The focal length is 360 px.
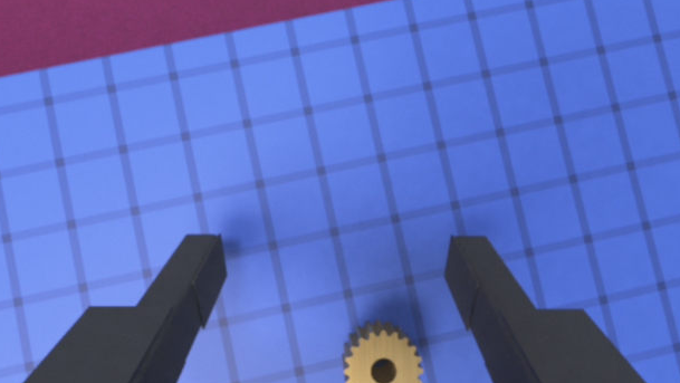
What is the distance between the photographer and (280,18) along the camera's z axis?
1.08 m

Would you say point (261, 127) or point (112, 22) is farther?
point (112, 22)

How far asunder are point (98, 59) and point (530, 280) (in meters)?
0.21

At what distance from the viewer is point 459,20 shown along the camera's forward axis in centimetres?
16.7

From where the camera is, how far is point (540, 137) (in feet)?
0.54

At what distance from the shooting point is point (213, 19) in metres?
1.07

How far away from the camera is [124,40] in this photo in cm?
105.5

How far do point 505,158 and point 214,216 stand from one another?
13.2 centimetres

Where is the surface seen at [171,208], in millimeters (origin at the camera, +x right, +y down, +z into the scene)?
(-74, 7, 155)

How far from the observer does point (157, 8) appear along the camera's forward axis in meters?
1.07

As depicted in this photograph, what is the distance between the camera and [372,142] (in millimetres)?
161

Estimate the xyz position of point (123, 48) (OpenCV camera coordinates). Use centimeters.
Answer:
(-63.9, -42.1, 105.3)

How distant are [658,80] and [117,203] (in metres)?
0.25

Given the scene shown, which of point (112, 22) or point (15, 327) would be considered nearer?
point (15, 327)

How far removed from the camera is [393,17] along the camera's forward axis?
165 mm

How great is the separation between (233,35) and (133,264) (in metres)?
0.11
